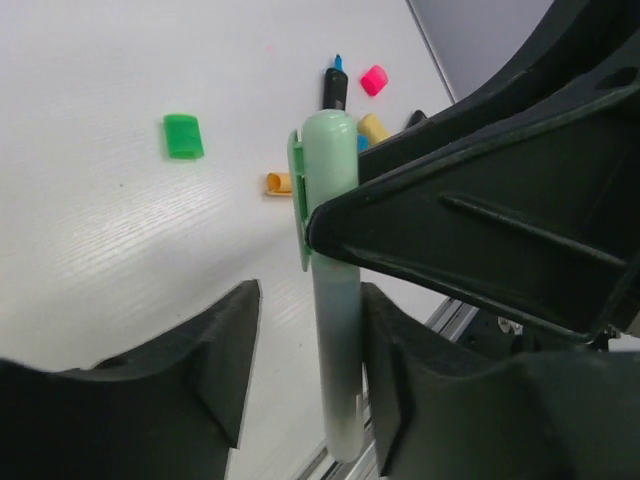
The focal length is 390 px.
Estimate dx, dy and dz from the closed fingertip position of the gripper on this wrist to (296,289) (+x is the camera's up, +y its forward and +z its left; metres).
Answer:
(-0.022, 0.193, 0.017)

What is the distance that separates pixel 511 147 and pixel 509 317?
4.6cm

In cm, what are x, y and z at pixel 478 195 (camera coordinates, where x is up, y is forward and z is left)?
(1.3, 10.2, -4.1)

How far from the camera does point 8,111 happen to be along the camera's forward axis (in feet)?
0.777

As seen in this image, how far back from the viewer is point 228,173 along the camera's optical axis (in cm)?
32.2

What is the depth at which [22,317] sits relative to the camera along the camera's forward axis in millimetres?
222

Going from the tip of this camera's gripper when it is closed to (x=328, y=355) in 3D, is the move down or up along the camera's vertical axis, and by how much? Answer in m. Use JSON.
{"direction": "down", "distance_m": 0.019}

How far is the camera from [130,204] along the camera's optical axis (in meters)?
0.270

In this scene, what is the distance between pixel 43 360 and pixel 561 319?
26.1 centimetres

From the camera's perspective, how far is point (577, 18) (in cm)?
11.7

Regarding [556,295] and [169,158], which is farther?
[169,158]

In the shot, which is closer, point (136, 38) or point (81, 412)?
point (81, 412)

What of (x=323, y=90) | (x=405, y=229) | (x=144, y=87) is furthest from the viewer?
(x=323, y=90)

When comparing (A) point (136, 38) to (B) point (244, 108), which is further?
(B) point (244, 108)

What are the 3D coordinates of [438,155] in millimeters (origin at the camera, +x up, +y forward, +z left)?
(23, 99, -29)

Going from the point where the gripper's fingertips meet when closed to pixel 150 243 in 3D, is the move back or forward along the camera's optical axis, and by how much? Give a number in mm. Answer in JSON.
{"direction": "forward", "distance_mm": 124}

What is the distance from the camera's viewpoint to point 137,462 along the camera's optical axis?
6.2 cm

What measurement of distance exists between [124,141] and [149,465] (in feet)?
0.861

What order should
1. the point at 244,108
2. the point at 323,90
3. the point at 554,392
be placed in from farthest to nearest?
the point at 323,90, the point at 244,108, the point at 554,392

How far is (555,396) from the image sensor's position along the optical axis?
32mm

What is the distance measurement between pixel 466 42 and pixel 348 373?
60.7 cm

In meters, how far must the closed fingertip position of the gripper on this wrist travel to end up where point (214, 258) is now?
0.170

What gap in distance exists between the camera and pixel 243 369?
12.6 centimetres

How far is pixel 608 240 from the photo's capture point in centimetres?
10.1

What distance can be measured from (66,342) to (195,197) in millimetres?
130

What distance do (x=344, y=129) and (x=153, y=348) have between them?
6.9 centimetres

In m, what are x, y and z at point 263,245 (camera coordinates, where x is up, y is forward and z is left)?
(0.000, 0.330, 0.050)
